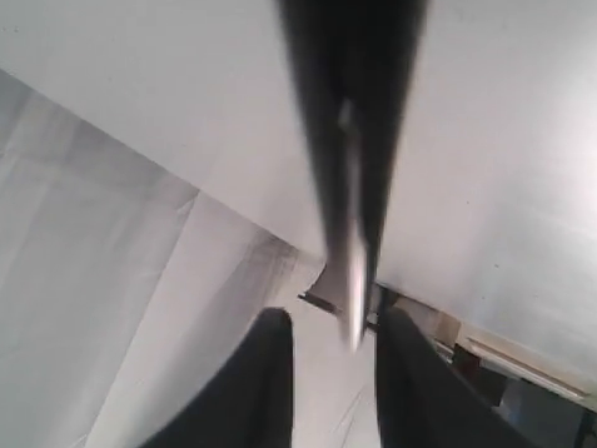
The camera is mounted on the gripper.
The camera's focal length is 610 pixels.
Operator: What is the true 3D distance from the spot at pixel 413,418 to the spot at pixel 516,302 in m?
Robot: My estimate is 0.368 meters.
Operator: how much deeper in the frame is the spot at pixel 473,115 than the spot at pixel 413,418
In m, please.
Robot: Roughly 0.060 meters farther from the camera.
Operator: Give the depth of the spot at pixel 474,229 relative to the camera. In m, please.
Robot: The camera is 0.272 meters from the spot at pixel 474,229.
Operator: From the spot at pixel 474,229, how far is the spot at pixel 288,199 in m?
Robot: About 0.204 meters, straight-line.
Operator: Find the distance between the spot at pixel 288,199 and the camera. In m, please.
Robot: The spot at pixel 288,199 sits about 0.455 meters away.
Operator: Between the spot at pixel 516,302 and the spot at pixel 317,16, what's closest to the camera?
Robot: The spot at pixel 317,16 is closest.
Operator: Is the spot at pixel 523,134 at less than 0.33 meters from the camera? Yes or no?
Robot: Yes
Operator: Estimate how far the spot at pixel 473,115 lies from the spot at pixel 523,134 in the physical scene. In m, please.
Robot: Looks like 0.013 meters.
